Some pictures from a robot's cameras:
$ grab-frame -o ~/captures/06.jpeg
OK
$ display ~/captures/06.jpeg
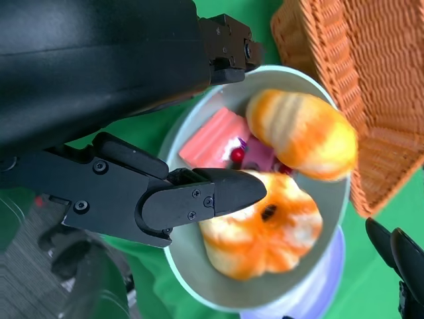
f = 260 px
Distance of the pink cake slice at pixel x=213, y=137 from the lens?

231 mm

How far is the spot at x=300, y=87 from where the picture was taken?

232 mm

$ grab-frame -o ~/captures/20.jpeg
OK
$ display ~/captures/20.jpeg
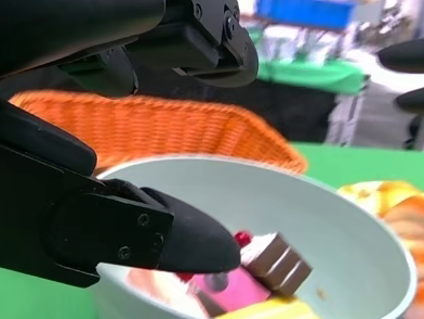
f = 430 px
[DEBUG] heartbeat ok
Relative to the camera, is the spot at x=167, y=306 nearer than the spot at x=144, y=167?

Yes

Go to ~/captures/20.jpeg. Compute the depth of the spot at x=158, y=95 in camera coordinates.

1033 mm

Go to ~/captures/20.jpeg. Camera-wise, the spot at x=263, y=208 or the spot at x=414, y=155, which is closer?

The spot at x=263, y=208

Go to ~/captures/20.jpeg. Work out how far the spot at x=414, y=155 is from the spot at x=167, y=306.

702 mm

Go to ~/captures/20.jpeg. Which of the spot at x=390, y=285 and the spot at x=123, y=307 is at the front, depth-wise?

The spot at x=123, y=307

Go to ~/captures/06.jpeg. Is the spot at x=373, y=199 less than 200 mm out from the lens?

No

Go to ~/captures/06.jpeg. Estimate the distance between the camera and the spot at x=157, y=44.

74 mm

